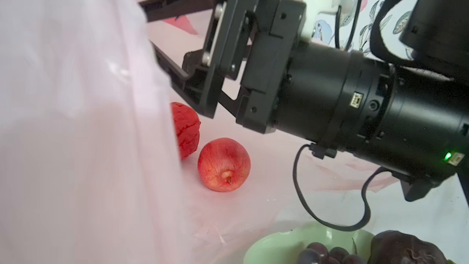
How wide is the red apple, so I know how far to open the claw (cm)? About 6.1 centimetres
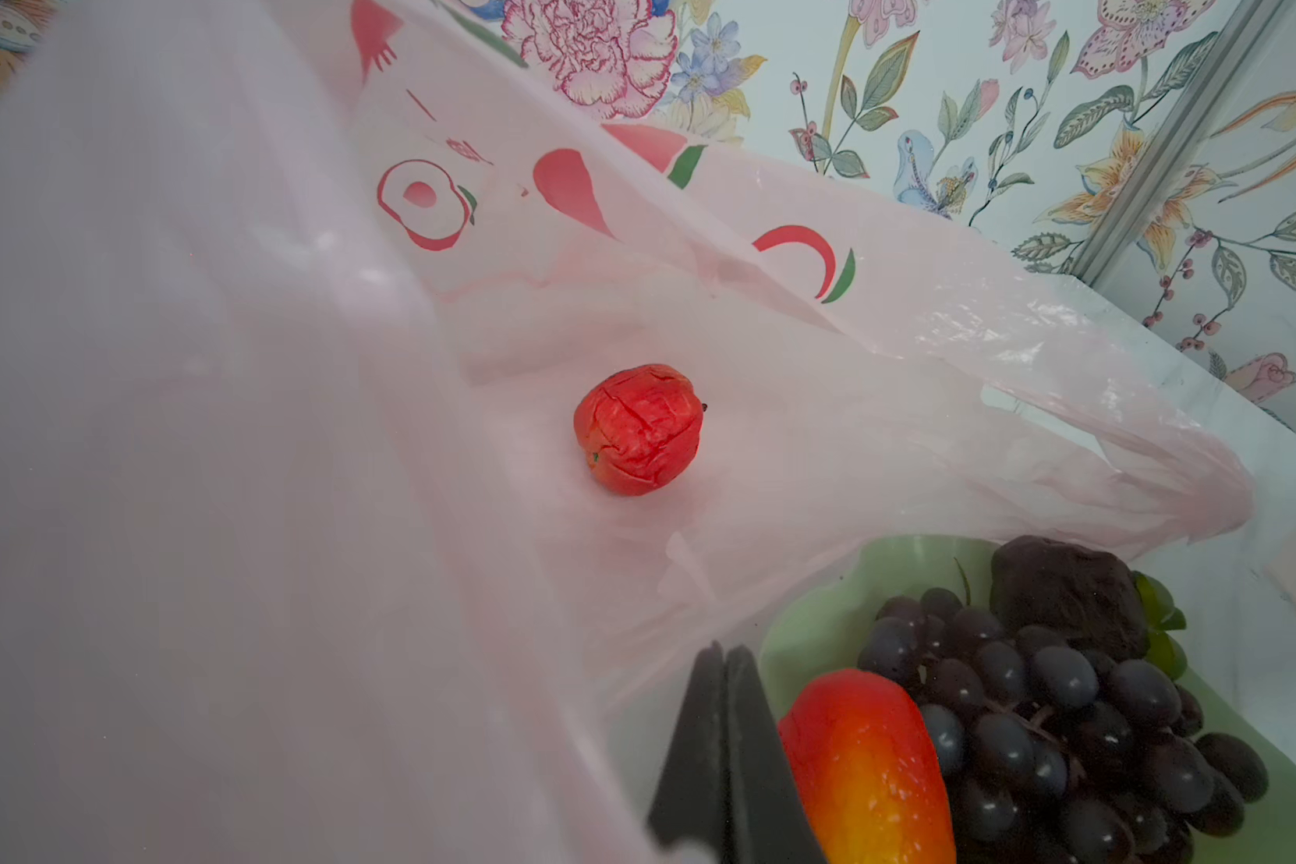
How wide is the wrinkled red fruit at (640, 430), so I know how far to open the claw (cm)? About 6.8 centimetres
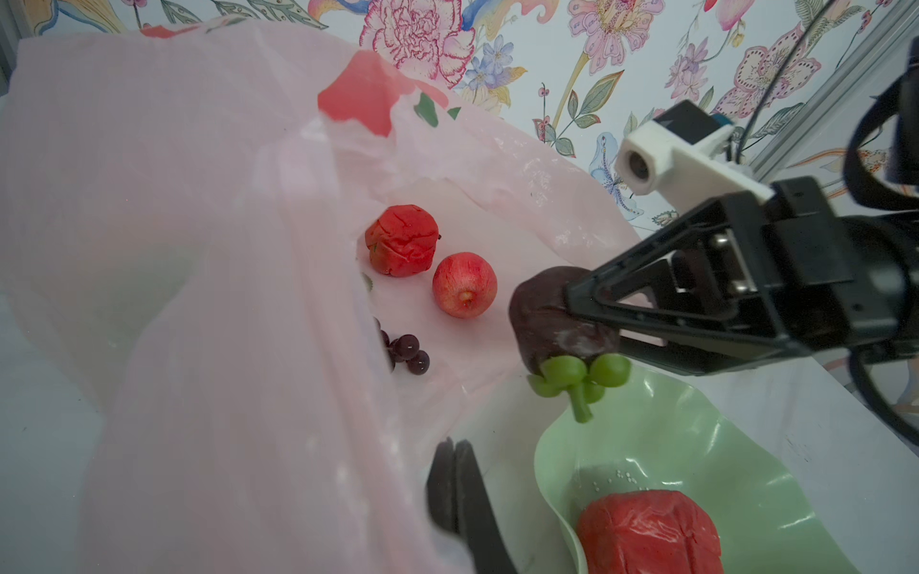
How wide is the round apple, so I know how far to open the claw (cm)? About 6.1 centimetres
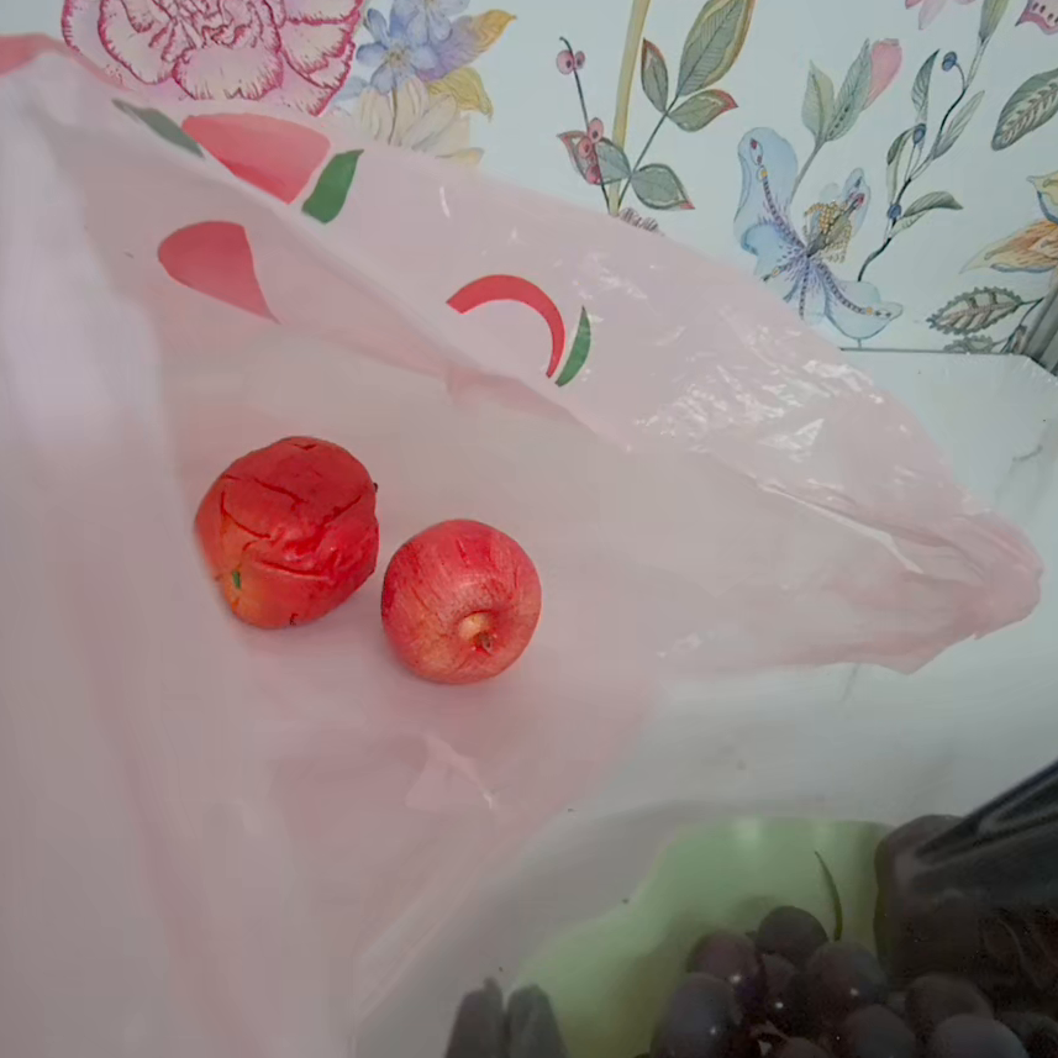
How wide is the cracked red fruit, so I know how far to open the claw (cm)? About 6.7 centimetres
